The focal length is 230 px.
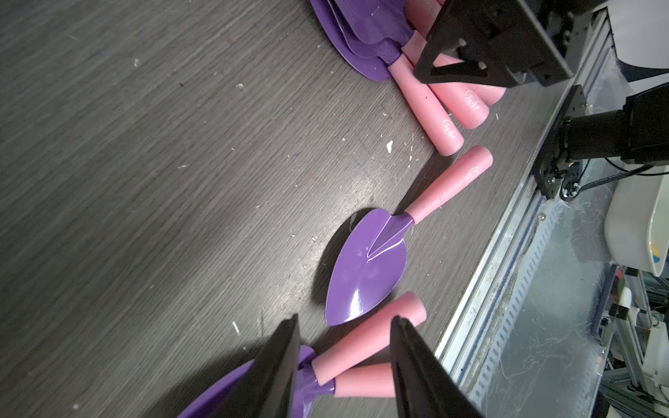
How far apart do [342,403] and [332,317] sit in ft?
0.287

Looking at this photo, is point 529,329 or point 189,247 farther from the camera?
point 529,329

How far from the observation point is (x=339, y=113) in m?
0.193

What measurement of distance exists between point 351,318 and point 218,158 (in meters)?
0.151

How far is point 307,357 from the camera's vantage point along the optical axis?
183 millimetres

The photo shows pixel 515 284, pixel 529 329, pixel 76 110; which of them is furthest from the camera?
pixel 529 329

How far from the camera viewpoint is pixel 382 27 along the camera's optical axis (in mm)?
190

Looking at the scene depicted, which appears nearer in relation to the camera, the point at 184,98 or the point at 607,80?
the point at 184,98

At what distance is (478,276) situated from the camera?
0.295 metres

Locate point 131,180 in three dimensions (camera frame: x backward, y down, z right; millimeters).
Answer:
(-131, -11, -118)

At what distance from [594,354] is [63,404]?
2.692 feet

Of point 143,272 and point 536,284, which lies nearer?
point 143,272

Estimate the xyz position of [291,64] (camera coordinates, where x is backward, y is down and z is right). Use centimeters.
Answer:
(-17.2, -9.4, -3.6)

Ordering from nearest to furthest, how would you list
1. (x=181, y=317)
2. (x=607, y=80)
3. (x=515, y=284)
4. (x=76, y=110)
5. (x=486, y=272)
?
(x=76, y=110), (x=181, y=317), (x=486, y=272), (x=515, y=284), (x=607, y=80)

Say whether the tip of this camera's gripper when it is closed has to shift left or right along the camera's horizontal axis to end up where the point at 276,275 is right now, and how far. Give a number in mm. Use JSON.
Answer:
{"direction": "left", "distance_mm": 47}

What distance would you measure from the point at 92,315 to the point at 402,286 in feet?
0.740

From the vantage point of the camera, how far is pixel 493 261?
1.012 ft

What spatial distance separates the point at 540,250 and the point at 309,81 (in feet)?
1.369

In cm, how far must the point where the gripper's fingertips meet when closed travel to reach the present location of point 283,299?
9.3

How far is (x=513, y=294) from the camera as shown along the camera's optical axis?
334 millimetres

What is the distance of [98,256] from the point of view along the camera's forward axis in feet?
0.412

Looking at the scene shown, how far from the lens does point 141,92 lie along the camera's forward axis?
5.19 inches

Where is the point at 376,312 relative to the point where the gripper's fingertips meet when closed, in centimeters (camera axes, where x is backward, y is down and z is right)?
(-12.5, 4.7, 3.4)

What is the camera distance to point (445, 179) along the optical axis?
0.226 metres

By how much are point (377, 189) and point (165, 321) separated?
176 mm

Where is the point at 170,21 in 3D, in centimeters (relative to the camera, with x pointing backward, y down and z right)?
(-13.7, -9.9, -10.0)

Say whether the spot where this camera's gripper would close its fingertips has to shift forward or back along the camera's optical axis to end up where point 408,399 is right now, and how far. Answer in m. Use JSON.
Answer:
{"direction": "back", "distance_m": 0.030}
